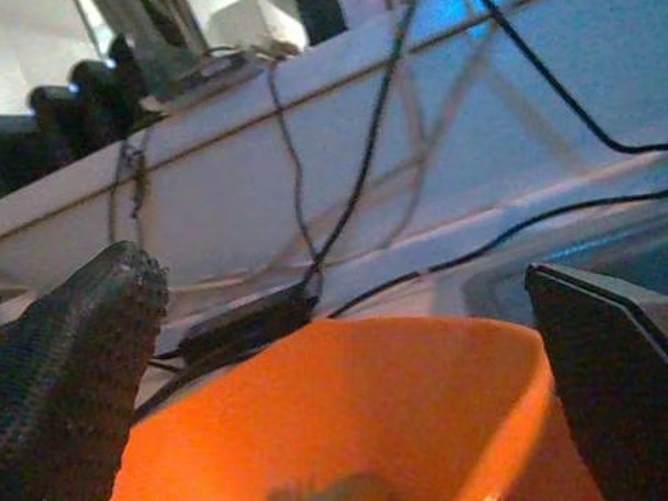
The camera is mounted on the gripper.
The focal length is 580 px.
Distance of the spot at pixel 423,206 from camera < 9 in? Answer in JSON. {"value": false}
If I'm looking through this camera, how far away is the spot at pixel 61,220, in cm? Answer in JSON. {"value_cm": 61.6}
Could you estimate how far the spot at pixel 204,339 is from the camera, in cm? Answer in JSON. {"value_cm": 54.6}
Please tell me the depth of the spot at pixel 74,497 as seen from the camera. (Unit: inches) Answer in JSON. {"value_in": 2.7}
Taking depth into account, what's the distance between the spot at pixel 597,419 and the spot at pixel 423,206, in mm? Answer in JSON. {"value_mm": 470}
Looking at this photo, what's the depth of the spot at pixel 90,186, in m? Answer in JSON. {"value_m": 0.586}
